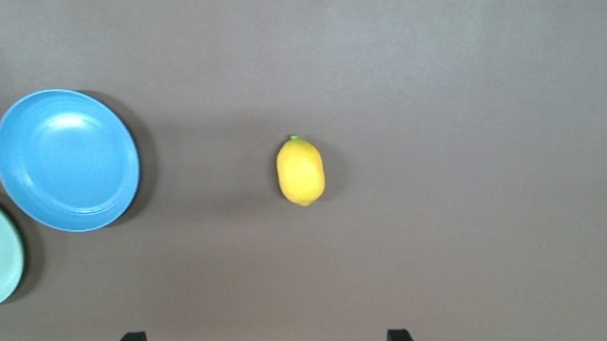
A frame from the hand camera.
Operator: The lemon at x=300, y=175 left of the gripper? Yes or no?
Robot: no
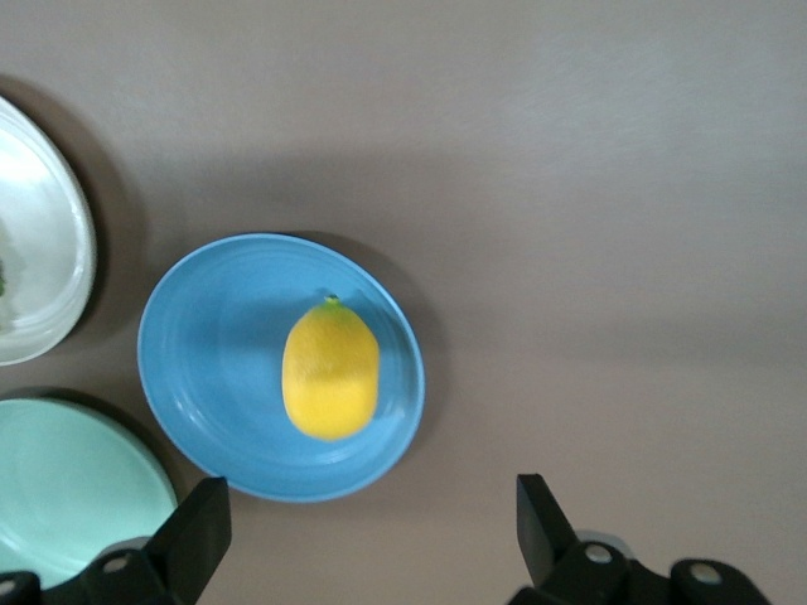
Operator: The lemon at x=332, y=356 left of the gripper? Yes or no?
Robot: yes
